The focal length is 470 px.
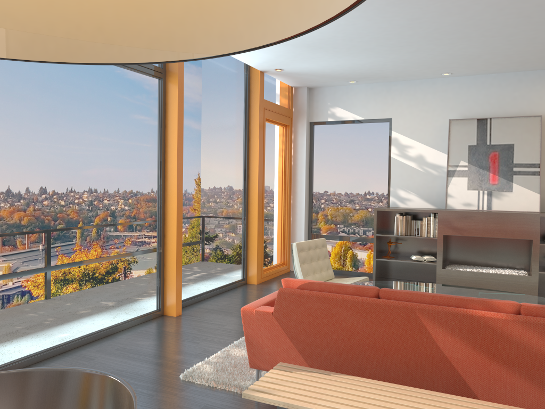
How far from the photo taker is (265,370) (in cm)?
326

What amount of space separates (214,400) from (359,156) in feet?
17.7

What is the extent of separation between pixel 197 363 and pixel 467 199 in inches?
184

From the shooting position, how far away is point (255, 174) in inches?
274

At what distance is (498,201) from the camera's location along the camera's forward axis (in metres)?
6.57

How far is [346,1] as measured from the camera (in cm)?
36

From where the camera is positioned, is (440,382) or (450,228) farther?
(450,228)

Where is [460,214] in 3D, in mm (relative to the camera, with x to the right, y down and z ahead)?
(2581, 192, 6475)

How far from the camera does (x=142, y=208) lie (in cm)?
498

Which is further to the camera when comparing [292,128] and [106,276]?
[292,128]

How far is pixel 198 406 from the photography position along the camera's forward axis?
3121 mm

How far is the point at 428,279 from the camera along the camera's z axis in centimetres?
718

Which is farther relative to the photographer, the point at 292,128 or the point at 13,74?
the point at 292,128

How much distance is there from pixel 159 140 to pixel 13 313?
2.30m

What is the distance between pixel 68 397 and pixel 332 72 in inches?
250

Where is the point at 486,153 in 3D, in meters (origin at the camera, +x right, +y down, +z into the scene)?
(3.06, -0.67, 6.73)

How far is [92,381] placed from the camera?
1.25 m

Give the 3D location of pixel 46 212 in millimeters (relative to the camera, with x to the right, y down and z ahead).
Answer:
(-1877, 98, 3912)

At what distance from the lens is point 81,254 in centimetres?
426

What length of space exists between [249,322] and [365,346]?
796 millimetres

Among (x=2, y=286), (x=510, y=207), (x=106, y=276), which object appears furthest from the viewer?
(x=510, y=207)

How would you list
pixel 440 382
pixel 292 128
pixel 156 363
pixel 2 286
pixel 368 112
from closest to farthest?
pixel 440 382 → pixel 2 286 → pixel 156 363 → pixel 368 112 → pixel 292 128

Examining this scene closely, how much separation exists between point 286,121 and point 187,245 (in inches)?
121
